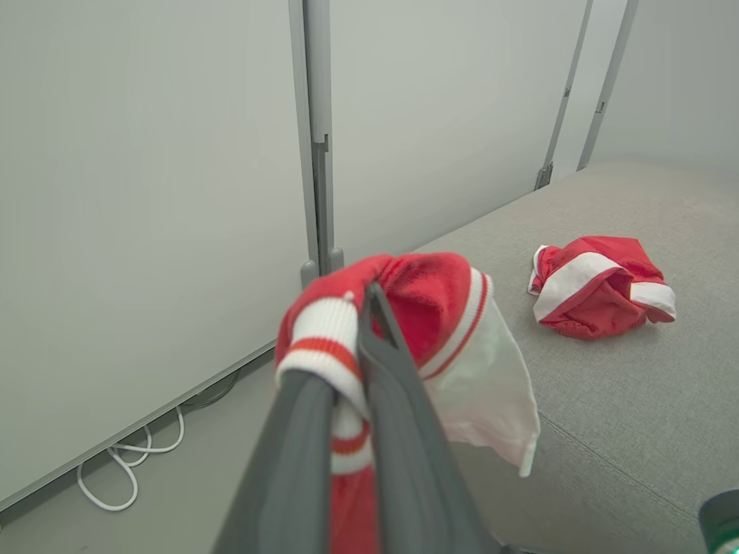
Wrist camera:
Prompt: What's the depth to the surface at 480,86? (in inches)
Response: Roughly 37.9in.

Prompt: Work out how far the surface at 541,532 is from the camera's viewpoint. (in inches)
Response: Roughly 16.7in.

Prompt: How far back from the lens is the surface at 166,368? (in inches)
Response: Roughly 26.8in.

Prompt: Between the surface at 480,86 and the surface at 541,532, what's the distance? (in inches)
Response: Roughly 37.5in.

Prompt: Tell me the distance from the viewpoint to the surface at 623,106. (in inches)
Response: Roughly 46.7in.

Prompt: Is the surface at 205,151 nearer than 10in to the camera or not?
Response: No.

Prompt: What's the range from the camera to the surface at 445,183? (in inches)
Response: Roughly 41.5in.

